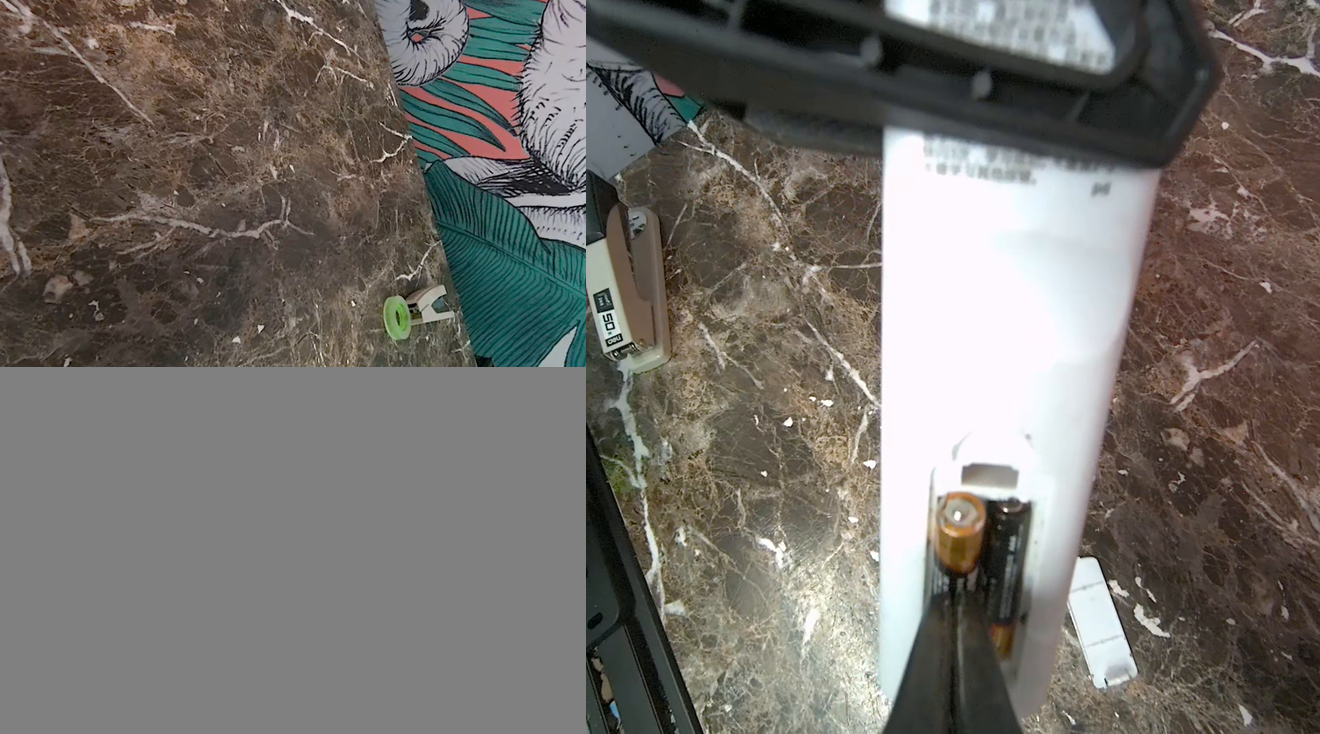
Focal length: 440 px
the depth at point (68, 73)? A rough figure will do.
~316 millimetres.
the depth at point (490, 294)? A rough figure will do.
~771 millimetres.
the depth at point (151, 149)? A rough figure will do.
~348 millimetres.
